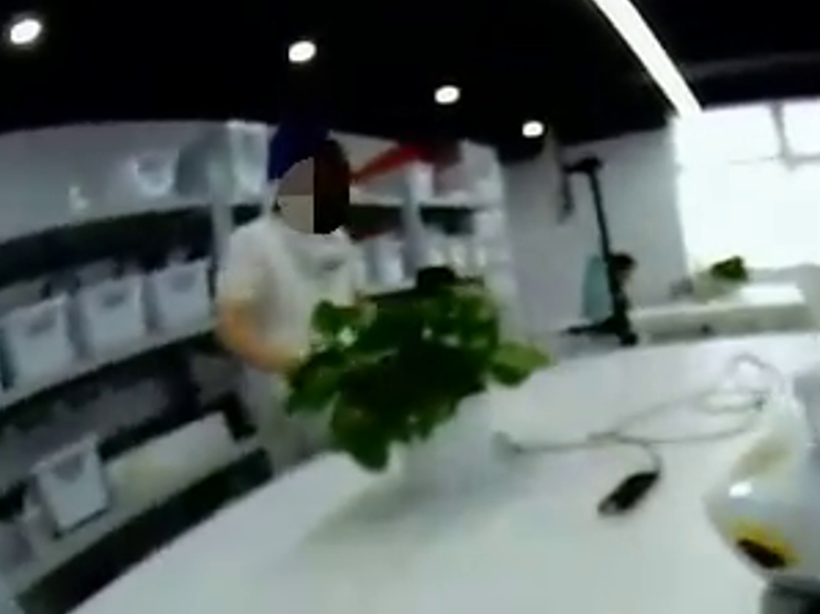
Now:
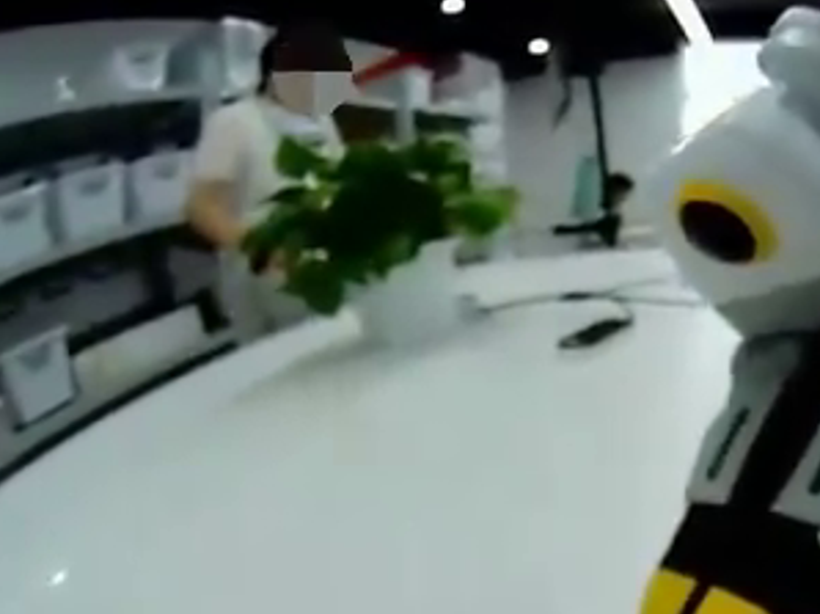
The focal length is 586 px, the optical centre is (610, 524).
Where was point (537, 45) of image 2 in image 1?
[532, 128]
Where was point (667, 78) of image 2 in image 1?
[660, 152]
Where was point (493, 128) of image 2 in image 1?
[496, 214]
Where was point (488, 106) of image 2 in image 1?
[489, 193]
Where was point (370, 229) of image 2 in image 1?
[411, 390]
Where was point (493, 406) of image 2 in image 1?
[553, 586]
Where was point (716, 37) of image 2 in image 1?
[705, 106]
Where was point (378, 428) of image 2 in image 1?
[452, 609]
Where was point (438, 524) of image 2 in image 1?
out of view
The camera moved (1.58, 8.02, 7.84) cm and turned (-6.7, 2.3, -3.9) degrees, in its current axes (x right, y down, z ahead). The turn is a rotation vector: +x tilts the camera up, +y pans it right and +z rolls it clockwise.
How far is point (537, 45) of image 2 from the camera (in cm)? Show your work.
Same point in image 1: (532, 128)
Lens distortion: too large to triangulate
Estimated depth ≈ 389.2 cm
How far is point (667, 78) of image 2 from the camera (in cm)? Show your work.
Same point in image 1: (660, 152)
Lens distortion: too large to triangulate
Estimated depth ≈ 406.0 cm
